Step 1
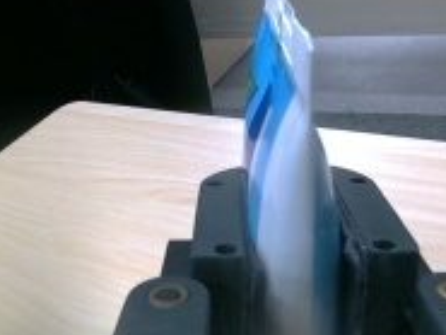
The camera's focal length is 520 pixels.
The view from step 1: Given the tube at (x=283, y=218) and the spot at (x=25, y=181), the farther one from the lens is the spot at (x=25, y=181).
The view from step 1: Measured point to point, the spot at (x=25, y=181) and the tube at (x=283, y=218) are 466 mm apart.
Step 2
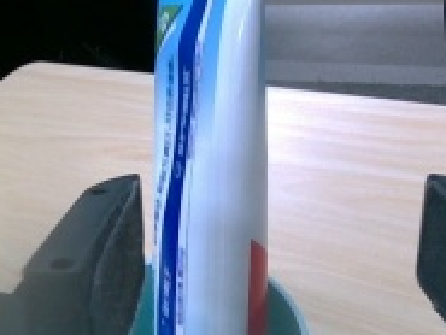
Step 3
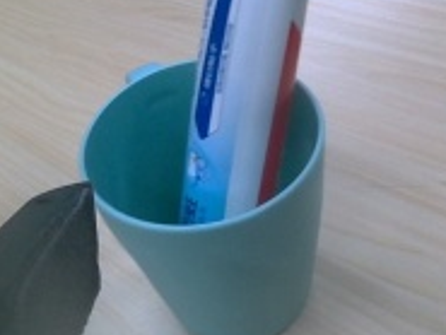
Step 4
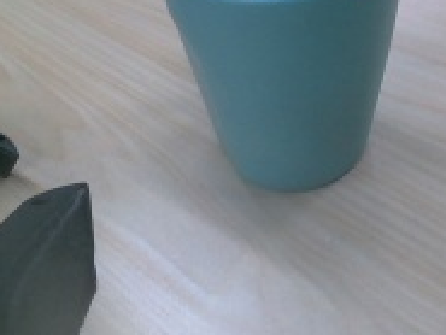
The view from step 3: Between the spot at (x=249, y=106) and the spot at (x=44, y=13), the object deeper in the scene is the spot at (x=44, y=13).
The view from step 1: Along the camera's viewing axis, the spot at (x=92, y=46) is 1533 mm out.
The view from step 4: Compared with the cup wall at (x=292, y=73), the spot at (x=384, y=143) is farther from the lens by 69 mm.
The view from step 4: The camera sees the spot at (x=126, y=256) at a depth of 223 mm.
